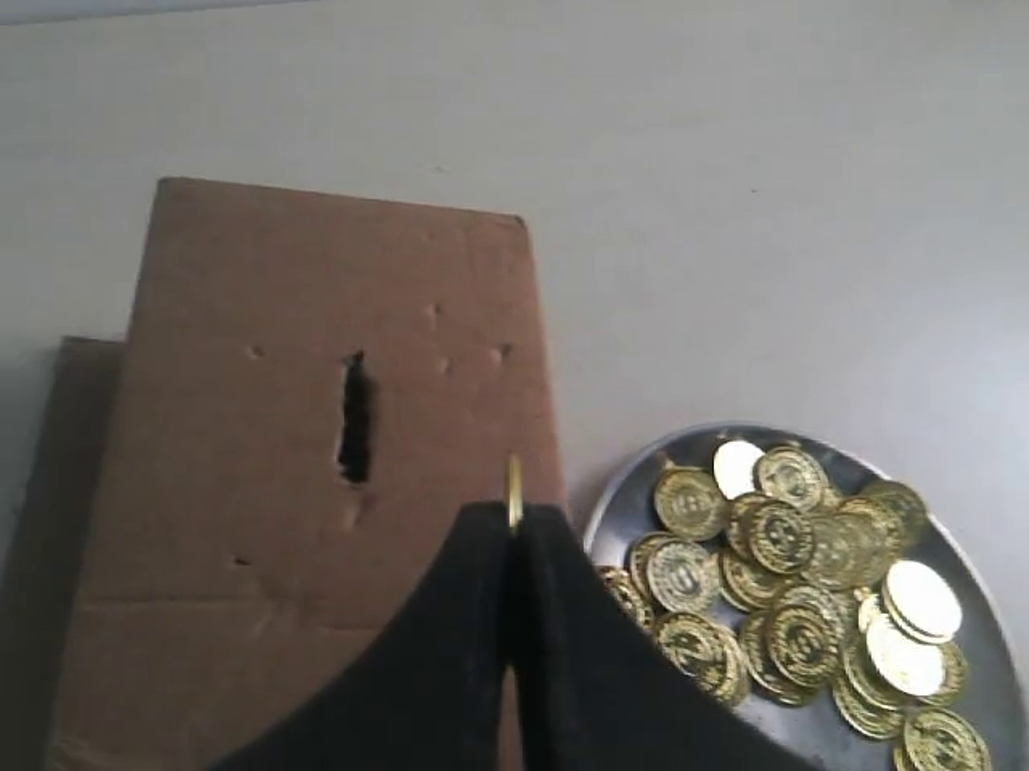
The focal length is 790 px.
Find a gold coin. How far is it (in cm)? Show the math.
Pixel: (692, 506)
Endpoints: (690, 468), (690, 540)
Apparent span = 540 - 468 = 72 px
Physical span: about 3.4 cm
Distance = focal length * physical span / apparent span = 790 * 3.4 / 72 = 37.3 cm
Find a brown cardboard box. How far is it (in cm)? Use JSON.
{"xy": [245, 569], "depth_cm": 21.5}
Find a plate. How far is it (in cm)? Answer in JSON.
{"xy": [812, 730], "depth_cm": 33.4}
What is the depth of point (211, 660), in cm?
20.1
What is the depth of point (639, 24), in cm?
59.7
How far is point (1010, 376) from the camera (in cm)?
47.3
